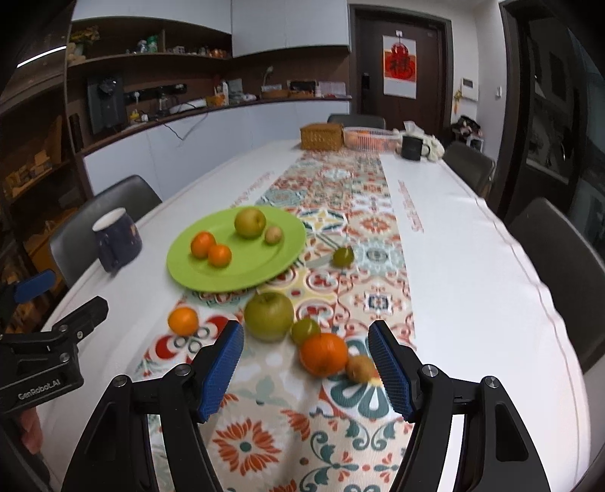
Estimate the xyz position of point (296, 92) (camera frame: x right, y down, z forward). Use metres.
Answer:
(-0.082, -1.481, 1.670)

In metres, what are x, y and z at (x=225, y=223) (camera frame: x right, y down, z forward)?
(-0.146, -0.068, 0.402)

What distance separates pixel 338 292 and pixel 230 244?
0.191 metres

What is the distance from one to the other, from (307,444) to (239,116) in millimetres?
2043

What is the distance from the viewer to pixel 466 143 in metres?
1.477

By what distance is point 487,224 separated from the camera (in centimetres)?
41.1

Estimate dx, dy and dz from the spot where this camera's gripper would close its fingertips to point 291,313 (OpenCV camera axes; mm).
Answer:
(-15, 13, 89)

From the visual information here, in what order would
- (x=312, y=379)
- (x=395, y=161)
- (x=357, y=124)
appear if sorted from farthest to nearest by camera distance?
1. (x=357, y=124)
2. (x=395, y=161)
3. (x=312, y=379)

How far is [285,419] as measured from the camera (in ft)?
0.540

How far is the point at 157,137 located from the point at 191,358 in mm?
1211

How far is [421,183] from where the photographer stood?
58.3 cm

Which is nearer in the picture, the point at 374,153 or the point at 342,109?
the point at 374,153

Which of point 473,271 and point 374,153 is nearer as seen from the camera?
point 473,271

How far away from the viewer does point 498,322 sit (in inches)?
8.61

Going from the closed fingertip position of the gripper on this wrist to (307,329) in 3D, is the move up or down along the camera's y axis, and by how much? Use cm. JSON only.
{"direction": "down", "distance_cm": 2.9}

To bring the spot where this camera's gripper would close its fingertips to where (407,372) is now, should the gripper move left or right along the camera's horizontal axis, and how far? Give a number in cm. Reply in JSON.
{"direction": "right", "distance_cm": 3.5}

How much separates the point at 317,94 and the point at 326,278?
2.063 metres

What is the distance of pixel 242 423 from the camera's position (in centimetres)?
16.0

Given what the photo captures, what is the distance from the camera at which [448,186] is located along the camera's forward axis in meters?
0.580

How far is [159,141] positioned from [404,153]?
118.3 centimetres

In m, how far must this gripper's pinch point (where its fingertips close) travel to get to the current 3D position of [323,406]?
0.101

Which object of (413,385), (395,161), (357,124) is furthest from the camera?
(357,124)

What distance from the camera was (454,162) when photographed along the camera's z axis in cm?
73.6

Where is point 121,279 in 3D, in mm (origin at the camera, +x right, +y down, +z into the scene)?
(-317, 32, 307)

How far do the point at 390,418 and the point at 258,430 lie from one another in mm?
113

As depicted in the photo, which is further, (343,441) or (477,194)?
(477,194)

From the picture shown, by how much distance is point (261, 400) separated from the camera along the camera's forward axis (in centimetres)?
17.9
